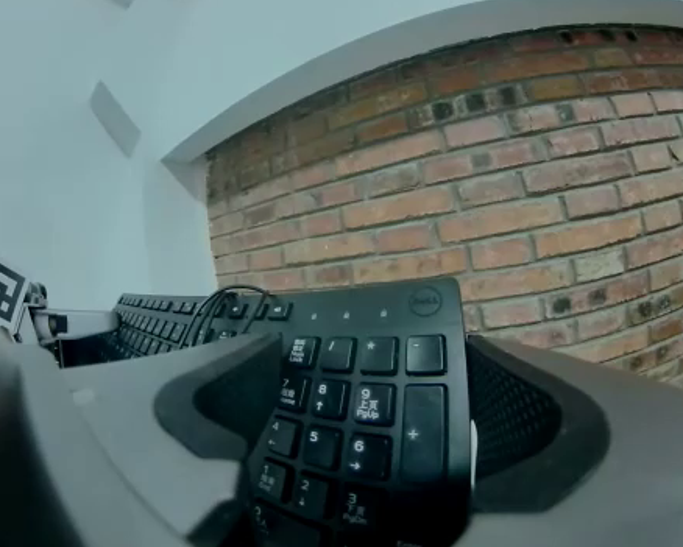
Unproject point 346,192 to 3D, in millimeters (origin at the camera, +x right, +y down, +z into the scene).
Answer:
(10, -171, 481)

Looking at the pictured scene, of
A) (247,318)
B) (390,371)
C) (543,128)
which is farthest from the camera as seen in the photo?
(543,128)

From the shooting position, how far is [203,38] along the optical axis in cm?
34.2

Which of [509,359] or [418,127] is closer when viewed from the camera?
[509,359]

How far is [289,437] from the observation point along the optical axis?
8.7cm

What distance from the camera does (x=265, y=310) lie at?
0.411 feet

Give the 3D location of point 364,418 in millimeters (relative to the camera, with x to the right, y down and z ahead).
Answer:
(7, 53, 81)

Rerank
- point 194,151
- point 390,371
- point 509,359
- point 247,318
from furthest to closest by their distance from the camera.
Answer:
point 194,151, point 247,318, point 390,371, point 509,359

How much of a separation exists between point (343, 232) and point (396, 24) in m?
0.408

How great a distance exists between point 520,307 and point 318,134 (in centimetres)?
56.1

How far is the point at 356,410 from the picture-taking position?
84mm

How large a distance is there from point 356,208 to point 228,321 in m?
0.394

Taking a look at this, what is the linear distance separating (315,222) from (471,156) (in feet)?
1.170

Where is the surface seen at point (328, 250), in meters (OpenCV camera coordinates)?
(-0.030, -0.051, 0.523)

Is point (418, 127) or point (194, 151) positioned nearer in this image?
point (418, 127)

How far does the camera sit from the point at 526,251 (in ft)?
1.136

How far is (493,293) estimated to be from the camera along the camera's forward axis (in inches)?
15.20

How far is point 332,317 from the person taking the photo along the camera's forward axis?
0.361 feet

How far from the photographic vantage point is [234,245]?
662mm

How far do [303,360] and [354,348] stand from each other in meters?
0.024

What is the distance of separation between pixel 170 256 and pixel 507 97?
0.908 meters

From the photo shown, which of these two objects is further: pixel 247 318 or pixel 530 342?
pixel 530 342

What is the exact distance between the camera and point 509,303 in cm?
37.6
